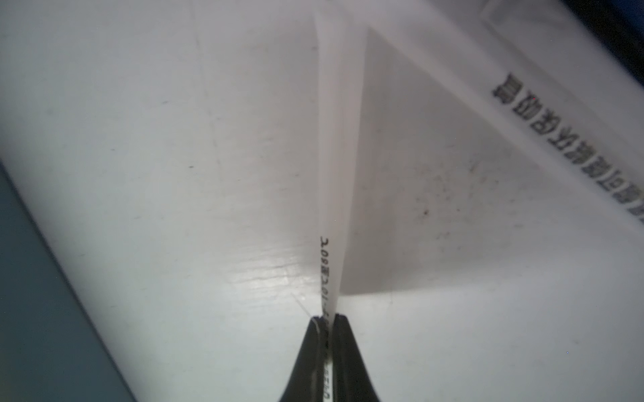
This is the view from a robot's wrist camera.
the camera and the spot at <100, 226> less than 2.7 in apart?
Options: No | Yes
No
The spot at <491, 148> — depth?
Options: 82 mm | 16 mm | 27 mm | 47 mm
82 mm
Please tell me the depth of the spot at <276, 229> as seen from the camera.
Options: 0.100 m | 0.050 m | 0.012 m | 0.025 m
0.100 m
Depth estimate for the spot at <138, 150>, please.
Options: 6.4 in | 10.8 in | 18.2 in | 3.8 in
3.8 in
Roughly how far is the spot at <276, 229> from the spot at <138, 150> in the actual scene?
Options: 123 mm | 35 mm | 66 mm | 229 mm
66 mm
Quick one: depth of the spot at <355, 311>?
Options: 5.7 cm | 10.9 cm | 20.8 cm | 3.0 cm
10.9 cm
